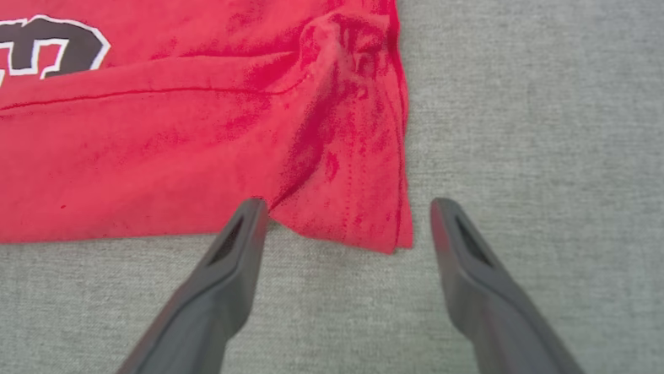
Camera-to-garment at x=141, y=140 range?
17.2 centimetres

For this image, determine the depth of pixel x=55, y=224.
17.2 centimetres

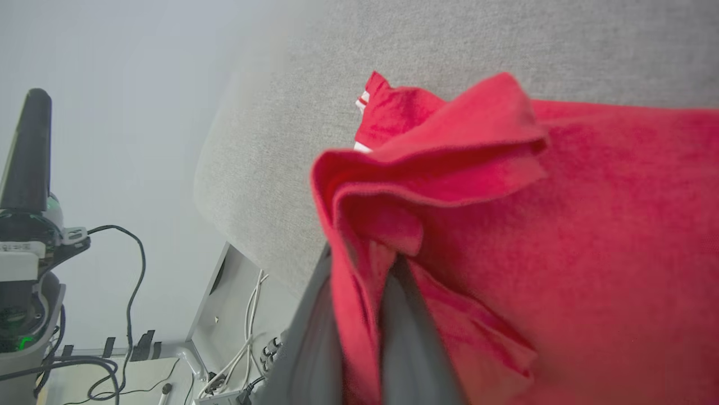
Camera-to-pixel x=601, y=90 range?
12.9 centimetres

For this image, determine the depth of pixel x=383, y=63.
23.3 centimetres

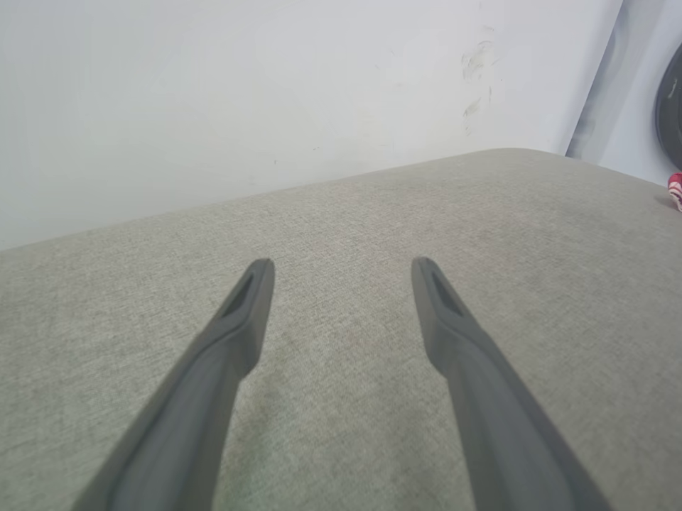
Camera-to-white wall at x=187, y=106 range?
42.6 centimetres

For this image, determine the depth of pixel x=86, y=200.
41.8 centimetres

